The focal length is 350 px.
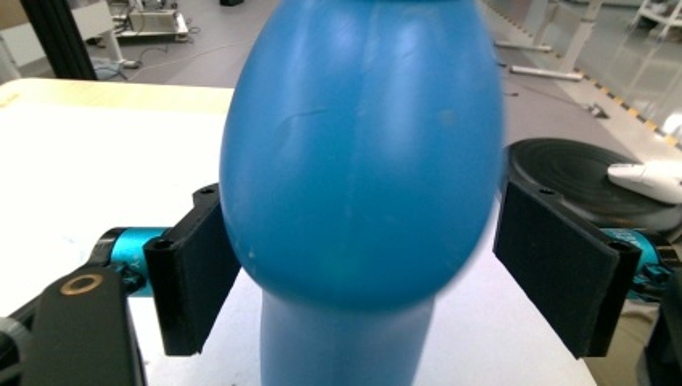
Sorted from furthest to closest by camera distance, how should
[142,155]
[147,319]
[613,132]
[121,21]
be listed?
[121,21] > [613,132] > [142,155] > [147,319]

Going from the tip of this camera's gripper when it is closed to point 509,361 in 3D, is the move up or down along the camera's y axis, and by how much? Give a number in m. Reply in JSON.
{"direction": "down", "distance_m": 0.084}

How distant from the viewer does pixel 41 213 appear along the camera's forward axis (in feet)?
0.837

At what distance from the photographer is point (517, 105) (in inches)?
90.12

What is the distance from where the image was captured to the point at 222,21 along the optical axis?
10.921 feet

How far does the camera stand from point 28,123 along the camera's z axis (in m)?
0.356

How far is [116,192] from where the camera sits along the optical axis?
0.914ft

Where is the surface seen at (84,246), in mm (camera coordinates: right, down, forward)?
(-172, 36, 232)

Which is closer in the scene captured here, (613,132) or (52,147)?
(52,147)

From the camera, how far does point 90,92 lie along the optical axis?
0.461m

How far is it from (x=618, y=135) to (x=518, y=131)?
60.5 cm

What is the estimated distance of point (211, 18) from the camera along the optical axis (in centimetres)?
341.1

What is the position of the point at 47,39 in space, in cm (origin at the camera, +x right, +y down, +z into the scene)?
(-86.8, -45.4, 102.6)

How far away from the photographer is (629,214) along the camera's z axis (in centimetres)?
56.1

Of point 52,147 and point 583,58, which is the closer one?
point 52,147

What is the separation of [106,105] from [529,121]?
2.238 metres

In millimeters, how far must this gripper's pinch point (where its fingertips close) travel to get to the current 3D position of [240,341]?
122

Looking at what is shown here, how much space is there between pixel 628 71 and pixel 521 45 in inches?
33.54

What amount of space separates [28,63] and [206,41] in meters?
1.411

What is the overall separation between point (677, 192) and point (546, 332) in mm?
582

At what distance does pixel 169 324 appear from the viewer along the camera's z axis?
7.2 centimetres

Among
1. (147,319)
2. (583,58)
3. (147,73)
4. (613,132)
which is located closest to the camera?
(147,319)

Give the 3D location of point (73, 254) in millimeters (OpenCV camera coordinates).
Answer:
(-175, 41, 226)

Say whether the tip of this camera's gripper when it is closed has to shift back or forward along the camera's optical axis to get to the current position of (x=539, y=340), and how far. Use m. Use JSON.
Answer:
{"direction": "forward", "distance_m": 0.086}

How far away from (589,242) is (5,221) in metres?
0.338

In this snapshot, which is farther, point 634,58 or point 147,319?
point 634,58

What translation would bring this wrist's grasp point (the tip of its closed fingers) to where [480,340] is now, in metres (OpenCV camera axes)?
(0.069, 0.076, 0.084)
